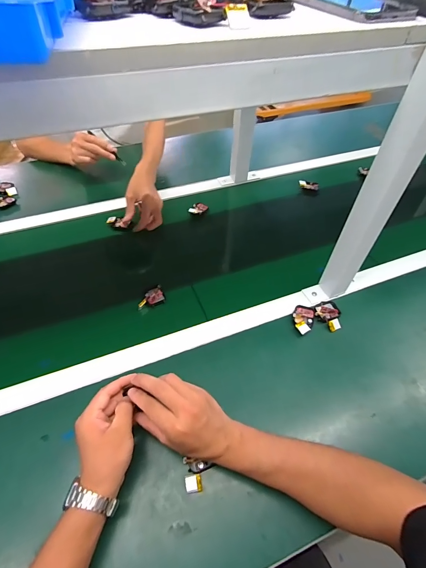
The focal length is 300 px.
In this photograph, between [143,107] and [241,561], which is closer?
[143,107]

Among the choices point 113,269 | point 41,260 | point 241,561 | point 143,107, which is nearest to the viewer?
point 143,107

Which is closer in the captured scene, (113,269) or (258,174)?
(258,174)

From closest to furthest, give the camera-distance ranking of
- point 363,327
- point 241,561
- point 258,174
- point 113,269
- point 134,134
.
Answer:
point 241,561, point 363,327, point 258,174, point 134,134, point 113,269

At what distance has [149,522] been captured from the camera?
0.376 m

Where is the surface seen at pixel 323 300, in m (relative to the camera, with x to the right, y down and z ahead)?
(0.211, 0.033, 0.585)

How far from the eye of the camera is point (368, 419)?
455mm

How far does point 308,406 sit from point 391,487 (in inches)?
5.97

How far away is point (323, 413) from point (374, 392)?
91 millimetres

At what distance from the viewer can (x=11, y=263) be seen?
0.685 meters

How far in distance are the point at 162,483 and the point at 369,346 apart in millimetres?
396

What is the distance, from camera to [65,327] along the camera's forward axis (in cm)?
56.8

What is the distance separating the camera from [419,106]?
345 millimetres

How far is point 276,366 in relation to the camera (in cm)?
51.4

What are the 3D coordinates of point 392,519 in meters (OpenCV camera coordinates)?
(0.189, 0.247, 0.320)

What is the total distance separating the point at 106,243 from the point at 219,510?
0.943 metres

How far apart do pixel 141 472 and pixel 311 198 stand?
746 mm

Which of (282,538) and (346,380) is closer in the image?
(282,538)

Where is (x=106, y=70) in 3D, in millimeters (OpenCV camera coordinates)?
(-82, -165, 237)

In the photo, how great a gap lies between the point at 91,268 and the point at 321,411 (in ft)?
2.990

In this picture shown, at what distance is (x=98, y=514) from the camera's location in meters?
0.331

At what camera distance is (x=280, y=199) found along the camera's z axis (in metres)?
0.892

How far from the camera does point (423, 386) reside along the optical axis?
0.482 metres
